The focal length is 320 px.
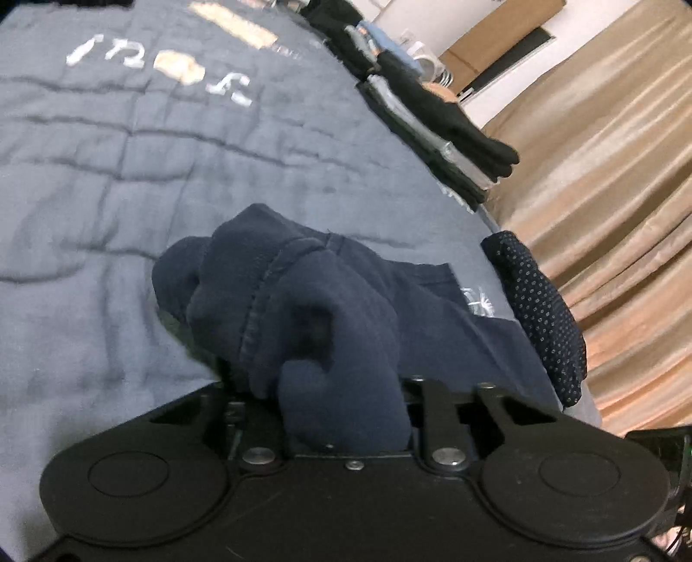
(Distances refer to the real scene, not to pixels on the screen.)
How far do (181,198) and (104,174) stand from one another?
0.048 metres

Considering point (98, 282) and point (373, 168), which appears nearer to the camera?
point (98, 282)

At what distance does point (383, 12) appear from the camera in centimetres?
124.8

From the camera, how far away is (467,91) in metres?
1.509

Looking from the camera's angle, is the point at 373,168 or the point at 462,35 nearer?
the point at 373,168

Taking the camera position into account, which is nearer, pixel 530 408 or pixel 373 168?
pixel 530 408

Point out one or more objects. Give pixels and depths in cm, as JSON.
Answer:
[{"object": "navy sweatshirt-like garment", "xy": [303, 294], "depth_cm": 8.0}, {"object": "dotted navy cloth", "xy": [541, 316], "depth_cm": 43.0}, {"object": "grey-blue printed quilt", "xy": [108, 173], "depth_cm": 12.6}, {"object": "beige curtain", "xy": [606, 173], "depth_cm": 100.1}]

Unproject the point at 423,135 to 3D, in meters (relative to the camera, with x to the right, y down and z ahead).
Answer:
(0.126, -0.280, 0.548)

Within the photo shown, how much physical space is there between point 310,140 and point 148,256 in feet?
0.768

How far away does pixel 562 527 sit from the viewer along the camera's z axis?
0.034 meters

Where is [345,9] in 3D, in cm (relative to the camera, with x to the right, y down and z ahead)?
(-4.1, -116.1, 99.1)

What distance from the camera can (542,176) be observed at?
1.217 m

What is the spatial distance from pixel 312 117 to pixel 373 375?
1.172ft

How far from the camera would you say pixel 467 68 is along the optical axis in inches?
56.23

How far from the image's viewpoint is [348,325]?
0.080 m

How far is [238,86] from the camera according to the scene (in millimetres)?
276

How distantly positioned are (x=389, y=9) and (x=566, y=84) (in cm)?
98.4

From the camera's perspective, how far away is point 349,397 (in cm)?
7.8
